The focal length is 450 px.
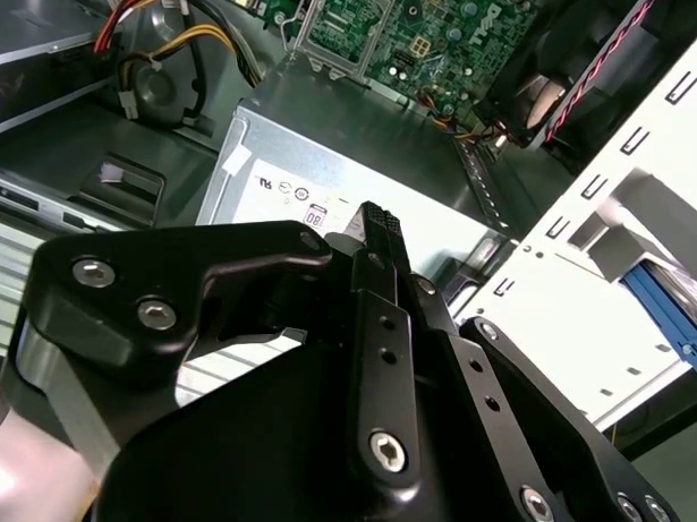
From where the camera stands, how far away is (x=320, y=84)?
27.0 centimetres

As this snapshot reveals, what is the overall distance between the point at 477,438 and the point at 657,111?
157 millimetres

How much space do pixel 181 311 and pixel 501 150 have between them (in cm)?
27.5

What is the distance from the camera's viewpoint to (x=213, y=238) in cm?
9.6

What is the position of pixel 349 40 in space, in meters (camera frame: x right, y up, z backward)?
(0.001, 0.147, -0.297)

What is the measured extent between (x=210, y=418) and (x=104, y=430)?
1.4 centimetres

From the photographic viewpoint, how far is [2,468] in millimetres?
375

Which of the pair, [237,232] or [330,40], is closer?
[237,232]

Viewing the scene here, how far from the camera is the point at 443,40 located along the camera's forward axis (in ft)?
0.964

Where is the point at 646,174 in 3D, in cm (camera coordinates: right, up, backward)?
(23.6, 6.8, -35.3)

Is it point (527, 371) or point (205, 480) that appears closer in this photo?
point (205, 480)

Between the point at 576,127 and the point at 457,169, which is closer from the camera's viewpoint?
the point at 576,127

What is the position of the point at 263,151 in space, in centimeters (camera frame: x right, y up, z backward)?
(-3.8, 4.9, -19.9)

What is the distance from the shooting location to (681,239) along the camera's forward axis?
0.989 ft

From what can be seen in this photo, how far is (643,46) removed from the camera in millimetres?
166

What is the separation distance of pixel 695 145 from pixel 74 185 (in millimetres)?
427

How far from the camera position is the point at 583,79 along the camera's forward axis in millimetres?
169

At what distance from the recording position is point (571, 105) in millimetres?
172

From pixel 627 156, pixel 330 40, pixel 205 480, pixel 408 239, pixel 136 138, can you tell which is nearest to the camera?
pixel 205 480

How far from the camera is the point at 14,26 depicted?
0.752 feet

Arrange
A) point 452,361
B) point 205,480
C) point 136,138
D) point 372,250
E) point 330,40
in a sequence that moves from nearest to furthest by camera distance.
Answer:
point 205,480
point 452,361
point 372,250
point 330,40
point 136,138

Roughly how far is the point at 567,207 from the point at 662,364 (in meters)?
0.394

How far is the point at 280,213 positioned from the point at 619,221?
1.008 feet
